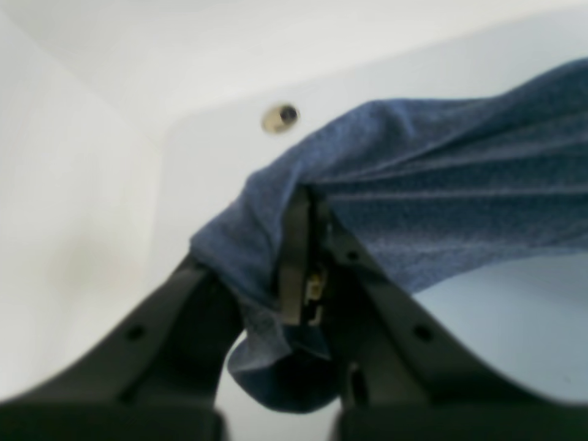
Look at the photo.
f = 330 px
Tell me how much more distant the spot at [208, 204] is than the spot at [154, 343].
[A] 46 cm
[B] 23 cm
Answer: [A] 46 cm
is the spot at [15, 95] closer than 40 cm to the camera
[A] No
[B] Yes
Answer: [A] No
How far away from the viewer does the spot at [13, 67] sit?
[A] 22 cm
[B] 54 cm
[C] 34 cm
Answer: [B] 54 cm
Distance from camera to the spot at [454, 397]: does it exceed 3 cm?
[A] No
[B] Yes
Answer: [B] Yes
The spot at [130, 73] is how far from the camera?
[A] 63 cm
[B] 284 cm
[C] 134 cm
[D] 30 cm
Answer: [A] 63 cm
